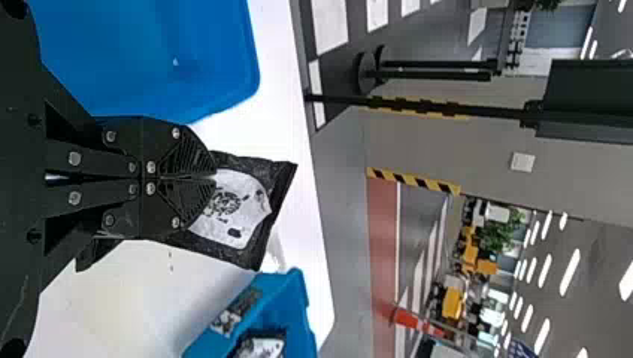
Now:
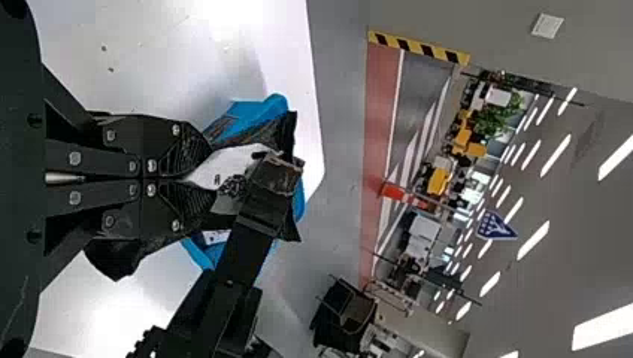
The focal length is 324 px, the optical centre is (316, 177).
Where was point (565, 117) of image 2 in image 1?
[567, 231]
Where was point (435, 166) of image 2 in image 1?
[446, 286]
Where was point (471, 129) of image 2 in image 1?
[477, 245]
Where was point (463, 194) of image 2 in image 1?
[483, 316]
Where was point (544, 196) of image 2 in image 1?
[571, 317]
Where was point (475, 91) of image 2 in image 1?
[474, 209]
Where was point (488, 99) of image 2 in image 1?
[488, 215]
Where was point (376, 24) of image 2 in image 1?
[373, 161]
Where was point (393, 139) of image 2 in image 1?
[399, 262]
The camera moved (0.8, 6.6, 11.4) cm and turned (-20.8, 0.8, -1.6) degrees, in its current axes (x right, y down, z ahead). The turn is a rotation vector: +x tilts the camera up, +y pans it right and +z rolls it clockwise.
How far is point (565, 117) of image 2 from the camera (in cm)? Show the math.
Same point in image 1: (567, 231)
Lens distortion: small
With the camera's turn undone = (567, 231) rotated by (20.8, -0.8, 1.6) degrees = (560, 119)
Parallax in x = 560 - 565 = -5 px, too small to triangulate
Depth: about 605.6 cm
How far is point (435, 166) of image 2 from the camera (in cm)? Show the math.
Same point in image 1: (446, 286)
Lens distortion: small
With the camera's turn undone = (446, 286) rotated by (20.8, -0.8, 1.6) degrees = (433, 168)
Parallax in x = 433 - 435 = -2 px, too small to triangulate
Depth: about 804.3 cm
